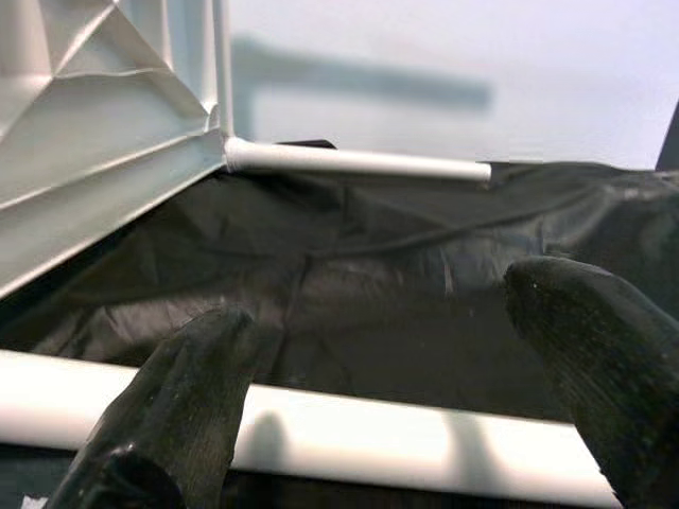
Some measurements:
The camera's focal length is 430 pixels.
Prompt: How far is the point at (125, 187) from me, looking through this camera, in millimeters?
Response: I'd estimate 368mm.

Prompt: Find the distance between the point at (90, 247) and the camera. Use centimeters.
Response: 32cm.

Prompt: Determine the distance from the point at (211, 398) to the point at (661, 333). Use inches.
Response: Roughly 3in.

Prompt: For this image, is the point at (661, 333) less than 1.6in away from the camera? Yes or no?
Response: No.

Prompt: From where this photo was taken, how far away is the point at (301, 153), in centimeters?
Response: About 51cm.

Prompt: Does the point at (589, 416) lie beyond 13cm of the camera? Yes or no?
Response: No.

